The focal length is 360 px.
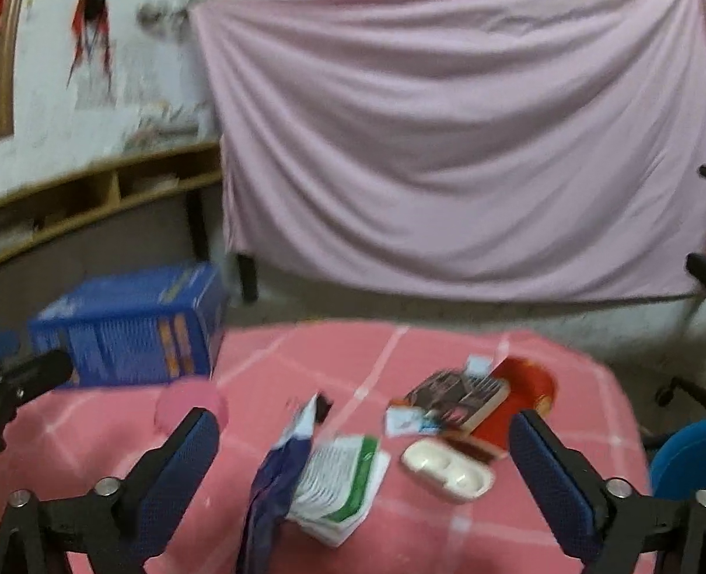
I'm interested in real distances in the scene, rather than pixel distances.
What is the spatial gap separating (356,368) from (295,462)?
0.14 meters

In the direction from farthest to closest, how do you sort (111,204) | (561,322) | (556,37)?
1. (561,322)
2. (111,204)
3. (556,37)

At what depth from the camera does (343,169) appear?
3.484 ft

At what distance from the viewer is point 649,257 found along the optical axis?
768 millimetres

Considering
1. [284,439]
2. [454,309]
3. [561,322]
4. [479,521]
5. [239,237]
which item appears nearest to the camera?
[479,521]

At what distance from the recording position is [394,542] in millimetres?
142

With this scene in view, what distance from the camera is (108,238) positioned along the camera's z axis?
1136 millimetres

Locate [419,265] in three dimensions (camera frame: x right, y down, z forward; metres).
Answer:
(0.199, -0.066, 1.070)

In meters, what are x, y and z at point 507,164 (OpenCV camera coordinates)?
(0.418, -0.340, 0.877)

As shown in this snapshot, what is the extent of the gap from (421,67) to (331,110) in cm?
30.2

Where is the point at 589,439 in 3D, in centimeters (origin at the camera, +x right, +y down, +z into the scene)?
(17.0, 10.6, 19.8)

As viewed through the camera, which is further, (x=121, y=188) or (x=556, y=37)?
(x=121, y=188)

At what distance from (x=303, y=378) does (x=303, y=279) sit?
1104mm

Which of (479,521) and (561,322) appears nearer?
(479,521)

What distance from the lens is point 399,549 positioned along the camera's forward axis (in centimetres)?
13.8

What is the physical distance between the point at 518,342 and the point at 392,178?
79.6 cm

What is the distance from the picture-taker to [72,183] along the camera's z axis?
861 mm

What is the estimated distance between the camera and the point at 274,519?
0.14m

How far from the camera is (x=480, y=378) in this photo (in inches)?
9.71

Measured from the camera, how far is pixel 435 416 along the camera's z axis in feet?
0.76

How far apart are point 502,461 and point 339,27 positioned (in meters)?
1.14

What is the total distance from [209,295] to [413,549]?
267mm

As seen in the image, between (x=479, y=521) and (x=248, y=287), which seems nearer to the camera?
(x=479, y=521)
